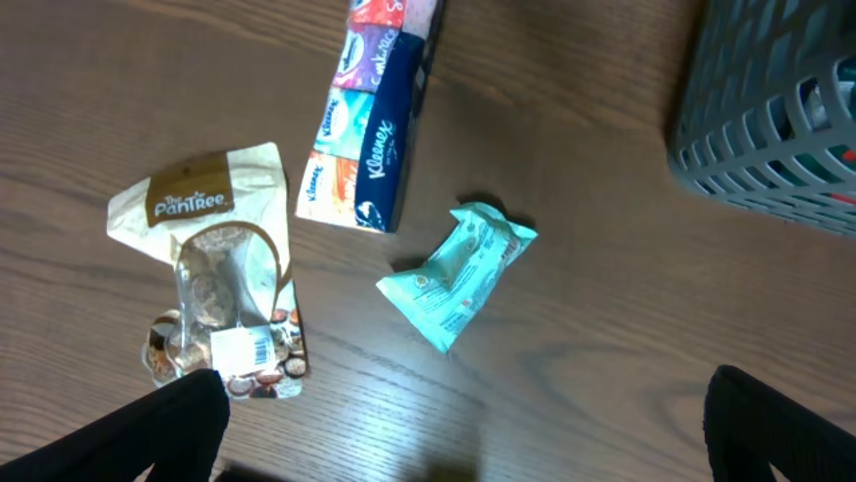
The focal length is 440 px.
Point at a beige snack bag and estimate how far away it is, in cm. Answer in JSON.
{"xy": [201, 216], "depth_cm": 35.7}
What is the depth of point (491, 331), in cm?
38.5
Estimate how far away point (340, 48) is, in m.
0.40
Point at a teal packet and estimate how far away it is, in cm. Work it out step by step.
Position in the image: (438, 292)
Edges: (410, 320), (496, 209)
Size in the image = √((496 - 410)² + (320 - 209)²) = 140 px
Real size ≈ 11.6 cm
Distance from the camera = focal length · real size / size in the image = 440 · 11.6 / 140 = 36.5 cm
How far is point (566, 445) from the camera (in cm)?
38.0
